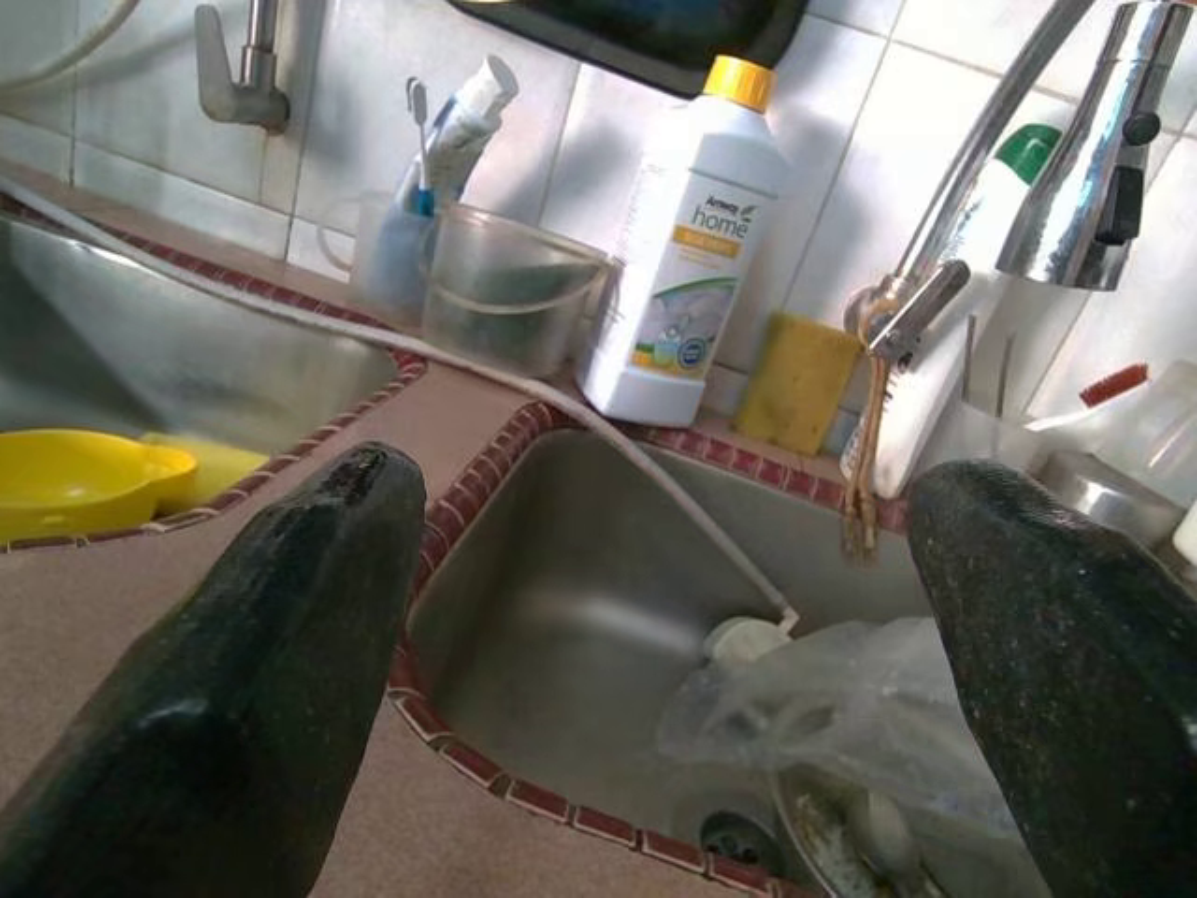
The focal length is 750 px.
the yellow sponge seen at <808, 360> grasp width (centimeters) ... 6
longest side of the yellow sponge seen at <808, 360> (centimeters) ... 9
